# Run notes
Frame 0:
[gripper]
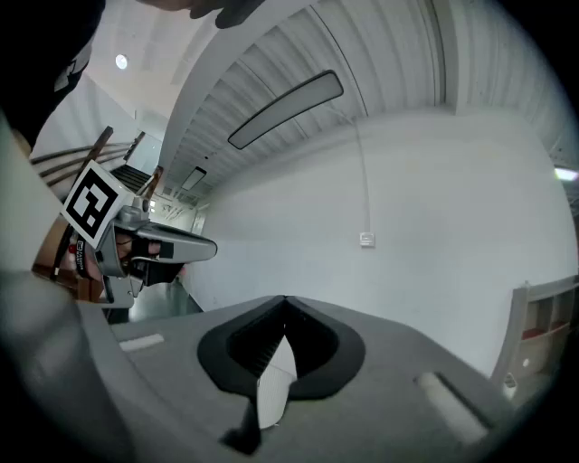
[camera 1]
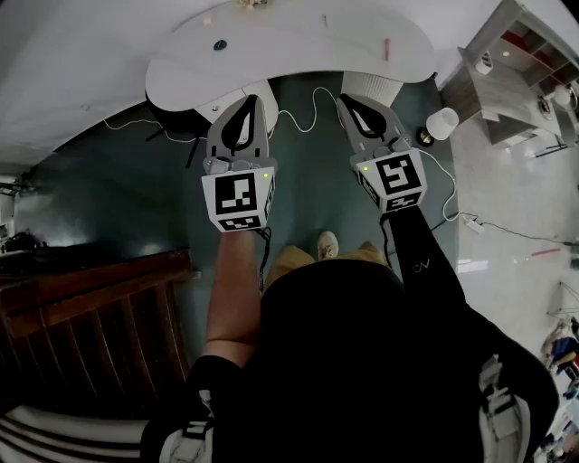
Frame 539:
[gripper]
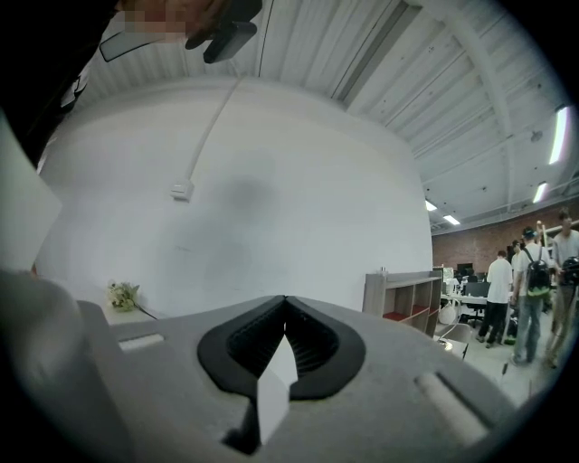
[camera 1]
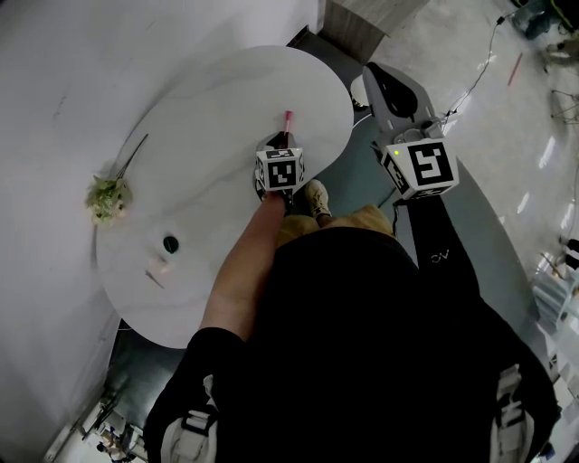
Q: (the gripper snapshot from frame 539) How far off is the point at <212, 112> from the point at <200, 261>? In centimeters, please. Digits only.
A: 89.1
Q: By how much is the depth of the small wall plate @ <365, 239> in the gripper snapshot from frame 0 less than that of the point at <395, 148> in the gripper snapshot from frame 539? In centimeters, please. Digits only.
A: 27.7
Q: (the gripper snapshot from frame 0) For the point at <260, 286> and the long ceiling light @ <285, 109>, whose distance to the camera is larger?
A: point at <260, 286>
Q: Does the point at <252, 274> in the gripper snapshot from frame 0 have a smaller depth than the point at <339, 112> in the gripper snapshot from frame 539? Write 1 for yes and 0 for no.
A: 0
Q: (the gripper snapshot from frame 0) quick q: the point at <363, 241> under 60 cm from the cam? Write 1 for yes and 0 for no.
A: 0
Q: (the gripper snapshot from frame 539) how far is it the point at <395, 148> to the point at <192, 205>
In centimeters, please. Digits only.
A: 174.6
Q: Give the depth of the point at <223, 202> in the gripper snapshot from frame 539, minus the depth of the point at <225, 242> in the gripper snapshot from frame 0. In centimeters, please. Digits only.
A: -131.0
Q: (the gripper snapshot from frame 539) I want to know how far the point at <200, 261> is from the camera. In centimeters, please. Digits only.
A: 50.7
